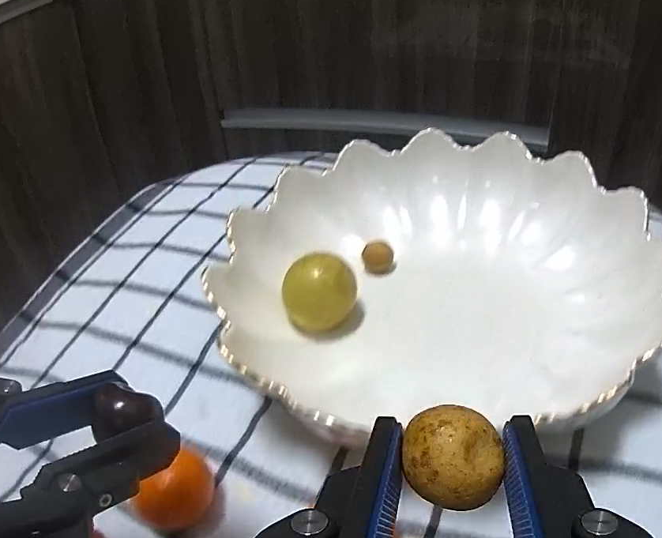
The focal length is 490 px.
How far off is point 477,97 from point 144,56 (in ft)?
2.127

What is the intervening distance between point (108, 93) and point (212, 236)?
75.3 cm

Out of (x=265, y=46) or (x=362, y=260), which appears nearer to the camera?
(x=362, y=260)

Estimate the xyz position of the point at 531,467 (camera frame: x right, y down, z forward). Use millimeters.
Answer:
(39, 41, 87)

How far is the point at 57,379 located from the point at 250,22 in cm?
64.2

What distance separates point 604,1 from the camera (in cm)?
50.0

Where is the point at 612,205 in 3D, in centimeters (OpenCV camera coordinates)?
(19.2, -4.7, 29.5)

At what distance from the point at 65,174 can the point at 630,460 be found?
112.6 cm

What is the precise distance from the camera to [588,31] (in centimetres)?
53.5

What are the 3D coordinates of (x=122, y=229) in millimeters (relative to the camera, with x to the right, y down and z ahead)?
(-216, -42, 467)

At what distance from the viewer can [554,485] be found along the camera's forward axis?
81 mm

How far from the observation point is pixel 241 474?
0.248 m

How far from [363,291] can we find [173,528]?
201mm

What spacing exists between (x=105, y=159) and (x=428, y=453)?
117.2cm

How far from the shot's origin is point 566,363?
25.6 cm

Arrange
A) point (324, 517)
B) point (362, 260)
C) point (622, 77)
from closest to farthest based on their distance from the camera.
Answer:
point (324, 517) < point (362, 260) < point (622, 77)

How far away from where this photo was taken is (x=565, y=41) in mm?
559

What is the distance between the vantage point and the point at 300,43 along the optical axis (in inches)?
28.75

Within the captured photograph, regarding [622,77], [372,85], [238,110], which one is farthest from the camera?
[238,110]

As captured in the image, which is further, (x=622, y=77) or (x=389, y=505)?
(x=622, y=77)

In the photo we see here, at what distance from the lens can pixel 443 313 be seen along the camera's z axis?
314 mm

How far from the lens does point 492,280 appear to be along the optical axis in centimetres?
33.4

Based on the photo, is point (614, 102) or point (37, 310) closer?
point (37, 310)
